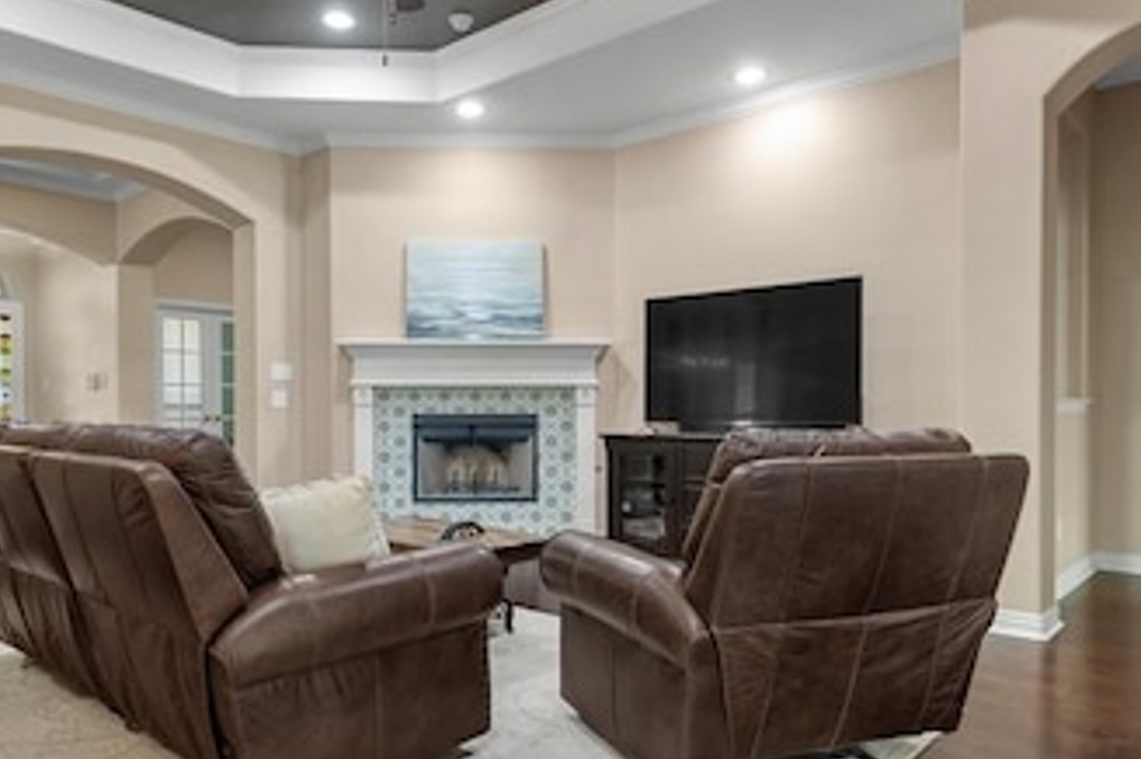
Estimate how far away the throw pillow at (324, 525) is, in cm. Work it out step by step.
Endpoints: (273, 536), (380, 514)
True span ≈ 30.6 cm
Span in the image = √((380 − 273)² + (536 − 514)²) = 109 px
Focal length ≈ 870 px
Distance = focal length × true span / span in the image = 870 × 30.6 / 109 = 244.2 cm
